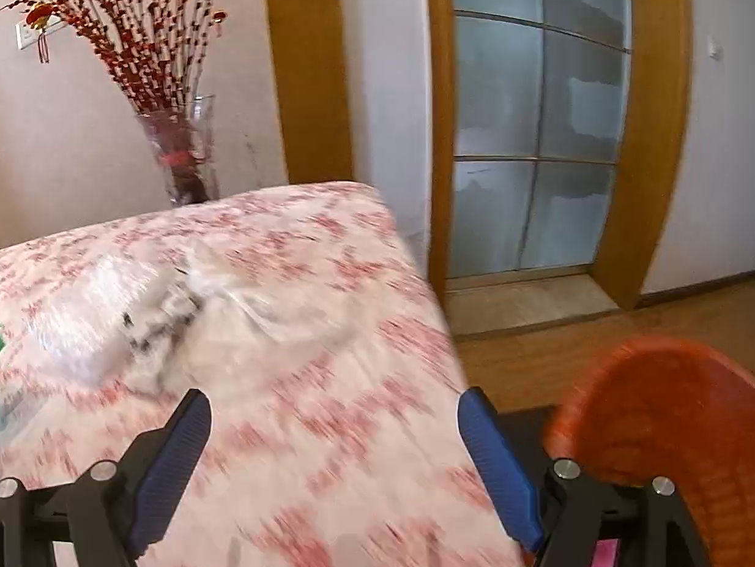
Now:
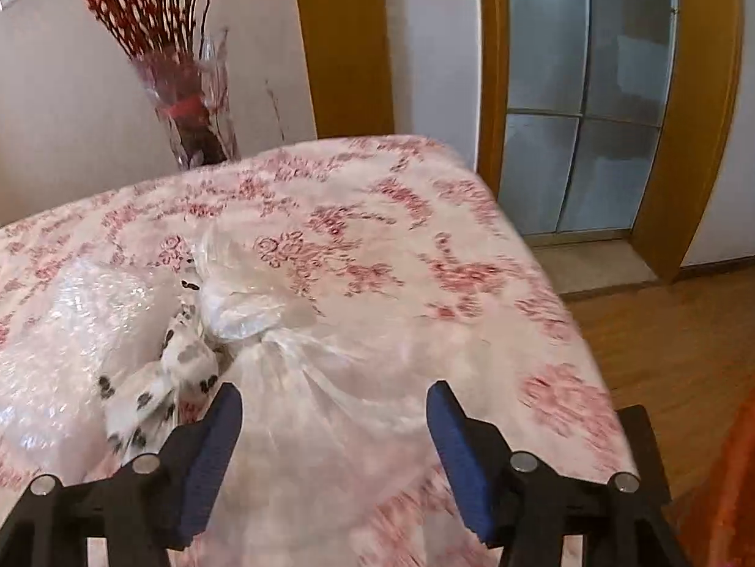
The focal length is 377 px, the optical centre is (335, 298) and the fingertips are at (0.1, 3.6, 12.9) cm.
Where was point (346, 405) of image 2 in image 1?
[264, 325]
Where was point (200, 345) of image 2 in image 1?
[186, 299]
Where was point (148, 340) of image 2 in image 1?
[155, 296]
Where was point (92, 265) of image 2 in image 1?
[118, 257]
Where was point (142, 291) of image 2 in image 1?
[153, 270]
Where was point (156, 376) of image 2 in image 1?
[159, 314]
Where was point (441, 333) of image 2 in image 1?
[333, 299]
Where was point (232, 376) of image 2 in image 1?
[202, 314]
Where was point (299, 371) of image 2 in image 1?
[241, 310]
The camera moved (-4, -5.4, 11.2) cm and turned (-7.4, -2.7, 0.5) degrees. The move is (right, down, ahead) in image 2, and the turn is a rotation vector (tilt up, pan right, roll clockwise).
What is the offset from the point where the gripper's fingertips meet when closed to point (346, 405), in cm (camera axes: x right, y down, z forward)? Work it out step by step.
Same point in image 1: (264, 325)
Lens distortion: small
Corrected for the turn = (264, 325) rotated by (7.4, 2.7, -0.5) degrees = (282, 277)
Shift in y = 277 - 405 = -128 px
Pixels from centre = 277 - 298 = -21 px
Depth = (focal length × move down - pixels from centre × move ahead) / shift = (377 × (-5.4) - (-21) × 11.2) / (-128) = (-2035.8 - (-235.2)) / (-128) = -1800.6 / (-128) = 14.1 cm
Right of the camera = (x - centre x) × depth / focal length = (346 - 335) × 14.1 / 377 = 0.4 cm
Down from the camera = (y - centre y) × depth / focal length = (405 - 298) × 14.1 / 377 = 4.0 cm
From the fingertips = (right, down, depth) - fingertips = (0.4, 4.0, 14.1) - (0.1, 3.6, 12.9) = (0.3, 0.4, 1.2) cm
Between the fingers? maybe
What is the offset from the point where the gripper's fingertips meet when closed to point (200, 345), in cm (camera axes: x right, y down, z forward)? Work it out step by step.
Same point in image 1: (186, 299)
Lens distortion: small
Corrected for the turn = (186, 299) rotated by (7.4, 2.7, -0.5) degrees = (205, 252)
Shift in y = 252 - 345 = -93 px
Pixels from centre = 252 - 298 = -46 px
Depth = (focal length × move down - pixels from centre × move ahead) / shift = (377 × (-5.4) - (-46) × 11.2) / (-93) = (-2035.8 - (-515.2)) / (-93) = -1520.6 / (-93) = 16.4 cm
Right of the camera ≈ -6.2 cm
Down from the camera ≈ 2.2 cm
From the fingertips = (right, down, depth) - fingertips = (-6.2, 2.2, 16.4) - (0.1, 3.6, 12.9) = (-6.3, -1.4, 3.5) cm
Between the fingers? no
